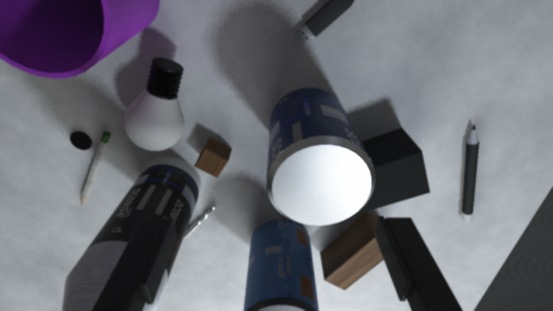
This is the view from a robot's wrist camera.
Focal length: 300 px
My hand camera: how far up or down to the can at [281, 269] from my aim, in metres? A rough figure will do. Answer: 0.15 m down.
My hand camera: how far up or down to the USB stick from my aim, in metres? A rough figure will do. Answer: 0.07 m up.
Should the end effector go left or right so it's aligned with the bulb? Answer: Left.
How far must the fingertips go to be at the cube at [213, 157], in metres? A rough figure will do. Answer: 0.16 m.
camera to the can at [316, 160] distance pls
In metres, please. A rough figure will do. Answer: 0.19 m.
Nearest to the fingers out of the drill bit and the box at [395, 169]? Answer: The box.
